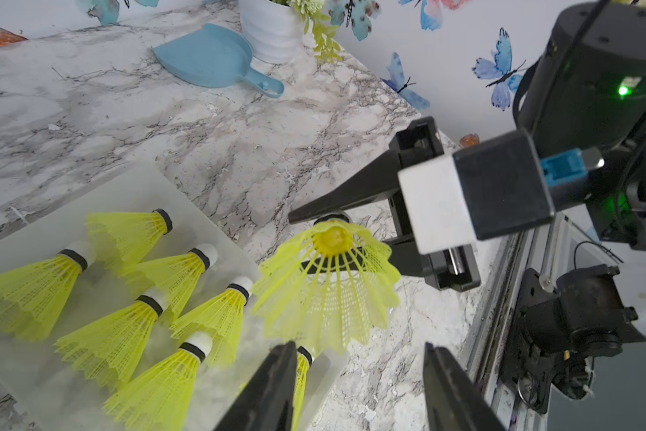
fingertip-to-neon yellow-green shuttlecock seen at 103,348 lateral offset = Left by 20 centimetres
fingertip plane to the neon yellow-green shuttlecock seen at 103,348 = 10 centimetres
